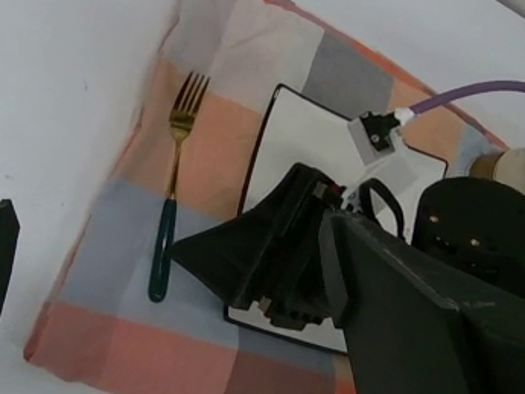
- sideways offset of the plate at (288, 125) from fingertips: 9.3 cm right
- the plate at (288, 125) forward offset from the gripper tips along the approach axis: 27.8 cm
- the fork at (166, 216) separation from fingertips: 33.4 cm
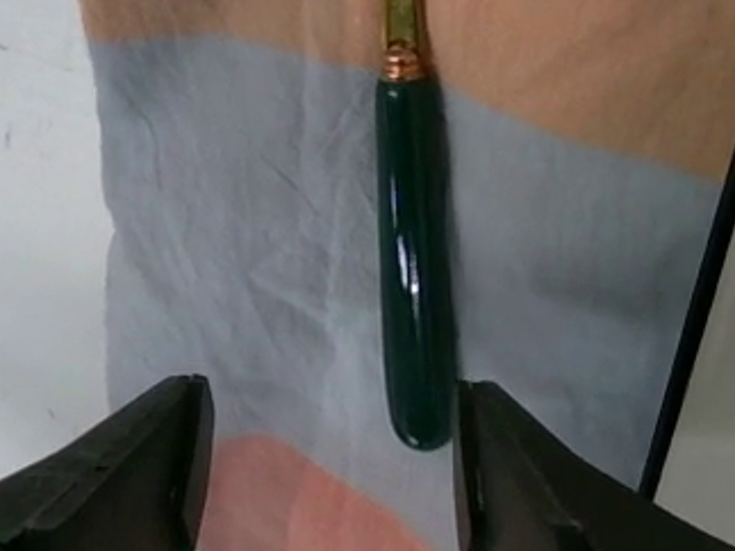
- sideways offset of the fork at (413, 258) from fingertips: 1.5 cm right
- the fork at (413, 258) forward offset from the gripper tips along the approach axis: 2.9 cm
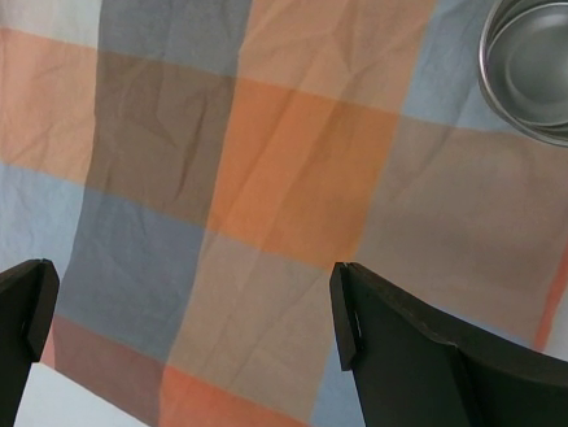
- sideways offset of the upright round steel cup at (556, 55) from fingertips: 18.3 cm right
- the upright round steel cup at (556, 55) forward offset from the gripper tips along the approach axis: 14.6 cm
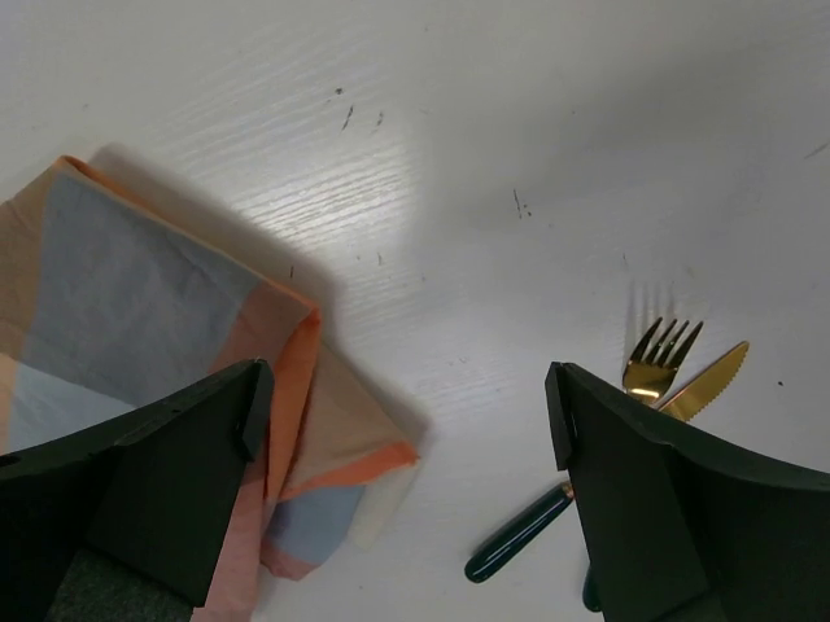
- sideways offset of the gold fork at (659, 357) from fingertips: 11.9 cm right
- the gold fork at (659, 357) forward offset from the gripper tips along the approach axis: 5.9 cm
